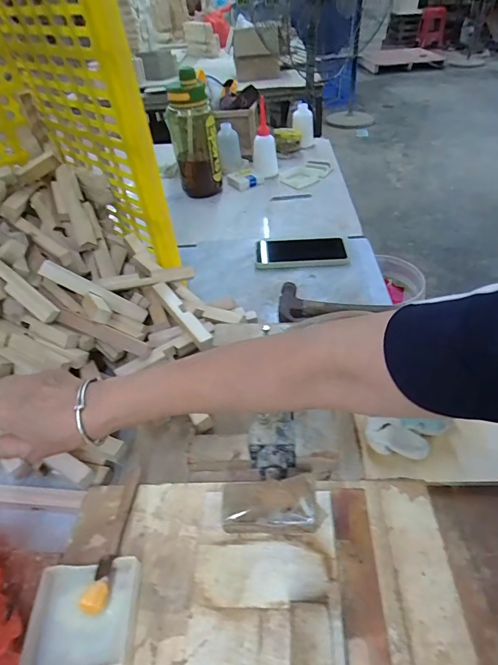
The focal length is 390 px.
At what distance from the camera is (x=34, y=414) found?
0.325 meters

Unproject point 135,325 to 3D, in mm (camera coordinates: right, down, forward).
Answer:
(-150, -10, 532)

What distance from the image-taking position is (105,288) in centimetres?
55.3

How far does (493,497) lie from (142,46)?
2373 millimetres

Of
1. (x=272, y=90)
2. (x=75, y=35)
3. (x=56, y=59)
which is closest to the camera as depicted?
(x=75, y=35)

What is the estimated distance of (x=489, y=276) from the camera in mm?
1730

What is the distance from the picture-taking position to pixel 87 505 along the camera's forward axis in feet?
1.255

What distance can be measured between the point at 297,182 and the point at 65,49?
596 millimetres

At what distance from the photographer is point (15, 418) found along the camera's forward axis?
322 mm

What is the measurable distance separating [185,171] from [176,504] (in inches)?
29.95

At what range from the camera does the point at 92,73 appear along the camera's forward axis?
1.511ft

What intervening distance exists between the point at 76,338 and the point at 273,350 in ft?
0.964

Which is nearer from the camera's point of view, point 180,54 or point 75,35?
point 75,35

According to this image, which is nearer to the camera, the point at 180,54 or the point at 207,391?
the point at 207,391

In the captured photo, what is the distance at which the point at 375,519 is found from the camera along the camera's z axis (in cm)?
34.7

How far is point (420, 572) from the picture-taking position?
314mm

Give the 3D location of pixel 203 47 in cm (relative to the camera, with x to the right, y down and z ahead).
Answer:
(-25.4, -162.4, 225.0)

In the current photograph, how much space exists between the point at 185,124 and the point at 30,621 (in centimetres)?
86.4

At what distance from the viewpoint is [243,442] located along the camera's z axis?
1.319 ft

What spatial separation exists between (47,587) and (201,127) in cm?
87.5

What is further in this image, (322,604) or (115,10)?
(115,10)

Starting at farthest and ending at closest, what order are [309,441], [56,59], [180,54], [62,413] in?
1. [180,54]
2. [56,59]
3. [309,441]
4. [62,413]

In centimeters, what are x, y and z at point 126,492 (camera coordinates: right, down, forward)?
(-11.6, 15.2, 38.0)
